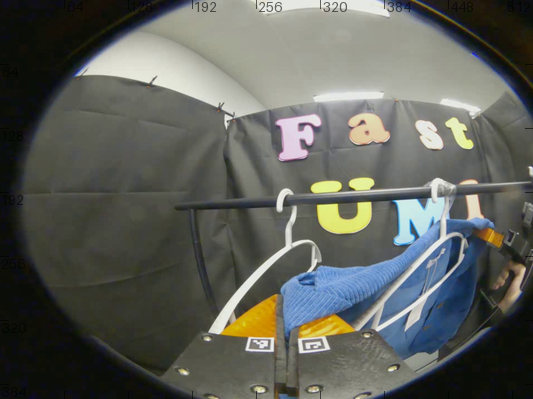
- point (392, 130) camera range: 76.5 centimetres
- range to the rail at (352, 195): 21.7 centimetres
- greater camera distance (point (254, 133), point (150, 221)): Point (254, 133)
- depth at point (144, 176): 68.3 centimetres
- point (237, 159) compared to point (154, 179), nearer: Point (154, 179)
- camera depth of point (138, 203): 63.6 centimetres
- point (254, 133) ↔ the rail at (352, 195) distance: 102.6 centimetres
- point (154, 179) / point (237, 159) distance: 54.7 centimetres
